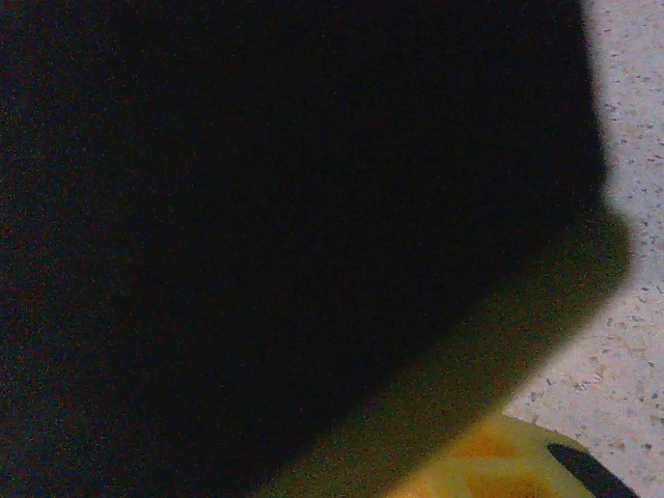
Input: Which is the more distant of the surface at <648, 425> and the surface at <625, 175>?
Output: surface at <625, 175>
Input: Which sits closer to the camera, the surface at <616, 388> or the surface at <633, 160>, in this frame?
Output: surface at <616, 388>
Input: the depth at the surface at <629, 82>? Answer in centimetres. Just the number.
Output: 20.1
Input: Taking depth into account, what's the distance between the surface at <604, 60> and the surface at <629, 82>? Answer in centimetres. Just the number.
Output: 1.8
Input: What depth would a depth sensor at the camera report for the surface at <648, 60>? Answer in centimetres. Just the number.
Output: 20.4
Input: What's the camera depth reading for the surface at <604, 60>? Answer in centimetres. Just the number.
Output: 20.9
